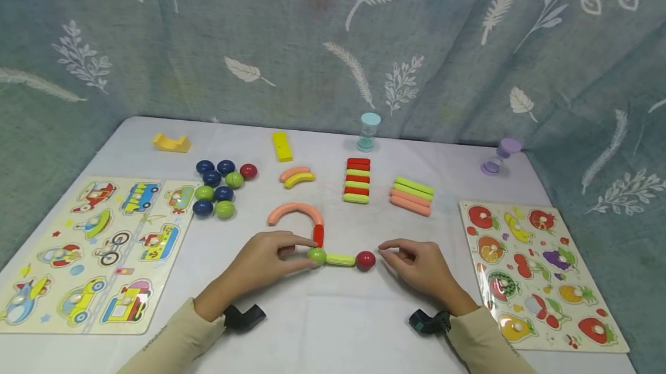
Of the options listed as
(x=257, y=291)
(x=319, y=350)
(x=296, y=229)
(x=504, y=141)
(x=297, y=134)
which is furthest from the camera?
(x=297, y=134)

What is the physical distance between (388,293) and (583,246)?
408 mm

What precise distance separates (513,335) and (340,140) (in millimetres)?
541

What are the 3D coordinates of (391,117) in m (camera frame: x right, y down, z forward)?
(0.140, -0.184, 0.665)

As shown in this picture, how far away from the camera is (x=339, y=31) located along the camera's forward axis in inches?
20.52

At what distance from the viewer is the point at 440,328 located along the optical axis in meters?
0.431

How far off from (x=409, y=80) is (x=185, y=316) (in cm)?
58.7

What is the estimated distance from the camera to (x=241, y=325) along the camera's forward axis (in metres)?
0.429

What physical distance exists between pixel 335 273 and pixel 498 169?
0.475 metres

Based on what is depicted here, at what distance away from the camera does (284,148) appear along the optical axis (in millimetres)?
652

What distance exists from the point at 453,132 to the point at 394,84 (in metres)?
0.224

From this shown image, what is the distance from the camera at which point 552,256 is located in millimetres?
527

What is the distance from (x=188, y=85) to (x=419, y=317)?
683 millimetres

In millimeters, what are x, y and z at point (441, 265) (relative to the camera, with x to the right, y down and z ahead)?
(178, 142, 454)

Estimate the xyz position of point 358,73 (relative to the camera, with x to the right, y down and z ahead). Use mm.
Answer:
(54, -266, 594)

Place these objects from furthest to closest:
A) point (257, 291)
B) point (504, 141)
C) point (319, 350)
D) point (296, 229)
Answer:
point (504, 141)
point (296, 229)
point (257, 291)
point (319, 350)

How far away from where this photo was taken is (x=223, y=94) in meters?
0.645

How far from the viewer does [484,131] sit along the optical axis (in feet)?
2.327

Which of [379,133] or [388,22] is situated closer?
[388,22]

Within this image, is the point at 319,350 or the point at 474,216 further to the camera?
the point at 474,216

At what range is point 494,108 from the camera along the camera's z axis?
2.145ft

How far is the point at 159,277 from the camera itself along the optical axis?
0.473m

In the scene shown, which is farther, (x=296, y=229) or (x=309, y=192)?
(x=309, y=192)
